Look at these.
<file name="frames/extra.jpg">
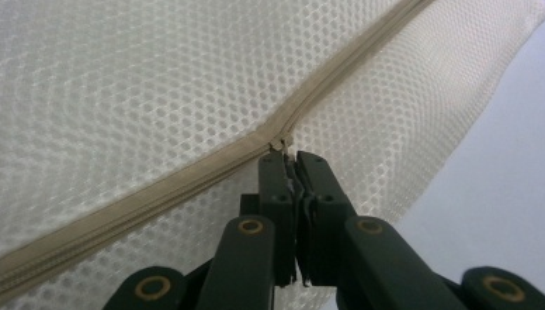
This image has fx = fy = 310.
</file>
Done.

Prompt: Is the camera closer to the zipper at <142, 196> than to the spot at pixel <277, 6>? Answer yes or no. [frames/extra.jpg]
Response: yes

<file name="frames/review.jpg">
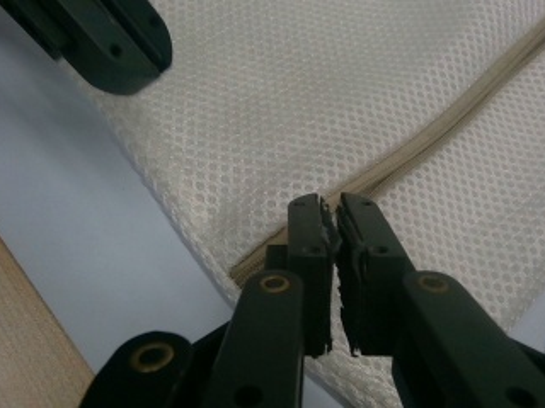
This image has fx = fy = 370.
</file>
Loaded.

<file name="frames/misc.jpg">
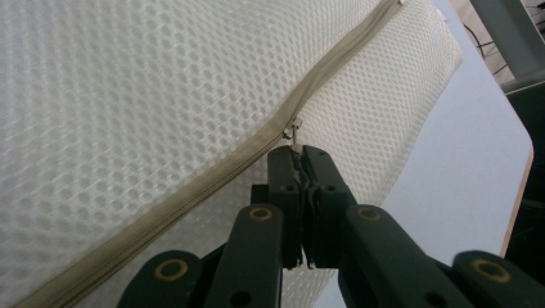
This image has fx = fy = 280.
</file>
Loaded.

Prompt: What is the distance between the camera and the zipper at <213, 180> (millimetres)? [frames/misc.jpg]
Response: 93 mm

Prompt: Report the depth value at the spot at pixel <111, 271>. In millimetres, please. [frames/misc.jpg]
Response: 84 mm

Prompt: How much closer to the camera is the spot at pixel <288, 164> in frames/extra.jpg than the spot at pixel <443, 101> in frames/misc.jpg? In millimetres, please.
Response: 113 mm

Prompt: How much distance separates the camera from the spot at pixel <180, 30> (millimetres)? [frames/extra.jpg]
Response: 119 mm

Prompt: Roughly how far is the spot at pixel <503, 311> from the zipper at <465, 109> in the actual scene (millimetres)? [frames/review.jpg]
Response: 83 mm

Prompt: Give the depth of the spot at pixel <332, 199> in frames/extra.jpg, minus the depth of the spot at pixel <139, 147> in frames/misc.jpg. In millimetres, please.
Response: -21 mm

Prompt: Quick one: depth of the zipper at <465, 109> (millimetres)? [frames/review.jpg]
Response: 149 mm

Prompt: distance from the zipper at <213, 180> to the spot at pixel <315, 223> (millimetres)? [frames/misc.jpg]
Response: 38 mm

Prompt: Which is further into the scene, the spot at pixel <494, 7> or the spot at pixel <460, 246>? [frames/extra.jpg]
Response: the spot at pixel <494, 7>

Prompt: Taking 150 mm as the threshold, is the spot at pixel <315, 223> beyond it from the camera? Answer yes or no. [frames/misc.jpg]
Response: no

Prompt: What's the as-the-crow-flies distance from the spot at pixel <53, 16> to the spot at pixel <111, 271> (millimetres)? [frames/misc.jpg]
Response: 81 mm

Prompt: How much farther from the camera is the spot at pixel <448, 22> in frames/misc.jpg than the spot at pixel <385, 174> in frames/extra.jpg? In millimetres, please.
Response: 106 mm

